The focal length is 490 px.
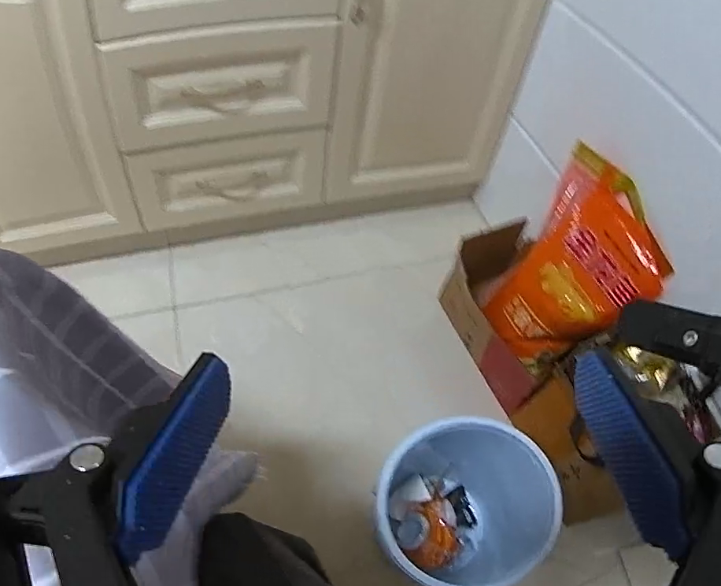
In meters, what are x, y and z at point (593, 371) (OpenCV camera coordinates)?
(0.053, 0.020, 0.102)

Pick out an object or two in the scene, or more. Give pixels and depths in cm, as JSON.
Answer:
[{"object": "cardboard box", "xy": [471, 311], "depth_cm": 89.5}, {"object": "orange bag", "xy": [586, 267], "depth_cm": 76.1}, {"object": "orange can", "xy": [437, 536], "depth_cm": 70.5}, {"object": "light blue trash bin", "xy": [521, 558], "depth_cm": 57.0}]

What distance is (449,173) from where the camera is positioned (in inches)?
43.11

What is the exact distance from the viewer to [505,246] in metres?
0.97

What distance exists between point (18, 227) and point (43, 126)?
0.28 m

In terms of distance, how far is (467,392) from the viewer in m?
0.94

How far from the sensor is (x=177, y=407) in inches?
3.62

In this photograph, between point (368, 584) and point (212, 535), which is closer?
point (212, 535)

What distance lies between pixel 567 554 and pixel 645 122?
0.79m

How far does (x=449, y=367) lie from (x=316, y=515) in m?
0.40

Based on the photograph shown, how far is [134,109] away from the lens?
0.72 meters

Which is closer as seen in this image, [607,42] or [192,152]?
[607,42]

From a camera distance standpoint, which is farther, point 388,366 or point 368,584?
point 388,366

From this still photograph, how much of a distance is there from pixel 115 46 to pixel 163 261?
1.676 ft

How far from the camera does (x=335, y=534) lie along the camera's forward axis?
30.17 inches

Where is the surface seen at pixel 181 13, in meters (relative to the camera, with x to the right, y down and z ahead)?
(-0.281, -0.407, 0.606)

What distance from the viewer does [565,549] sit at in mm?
770

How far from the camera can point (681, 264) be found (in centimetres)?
64.9
